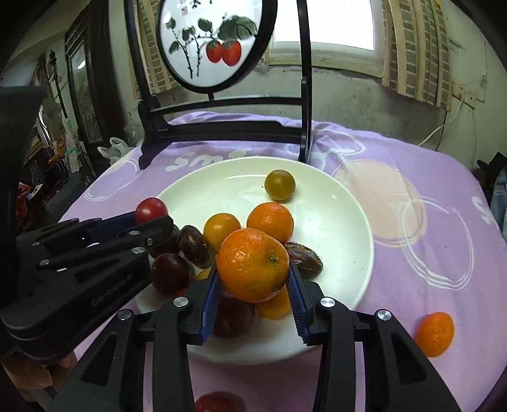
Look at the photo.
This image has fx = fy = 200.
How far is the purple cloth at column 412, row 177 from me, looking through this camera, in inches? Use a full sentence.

The purple cloth at column 412, row 177 has a depth from the camera of 9.6 in.

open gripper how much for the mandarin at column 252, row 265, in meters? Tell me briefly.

The mandarin at column 252, row 265 measures 0.040 m across.

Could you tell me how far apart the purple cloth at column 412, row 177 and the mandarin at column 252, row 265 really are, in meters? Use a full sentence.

The actual distance between the purple cloth at column 412, row 177 and the mandarin at column 252, row 265 is close to 0.316 m.

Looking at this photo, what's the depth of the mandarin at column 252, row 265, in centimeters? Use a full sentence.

The mandarin at column 252, row 265 has a depth from the camera of 9.4 cm.

